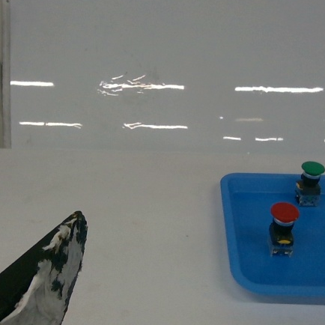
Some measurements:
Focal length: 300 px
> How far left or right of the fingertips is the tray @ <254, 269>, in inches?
right by 3.5
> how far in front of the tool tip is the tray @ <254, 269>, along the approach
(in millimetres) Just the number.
198
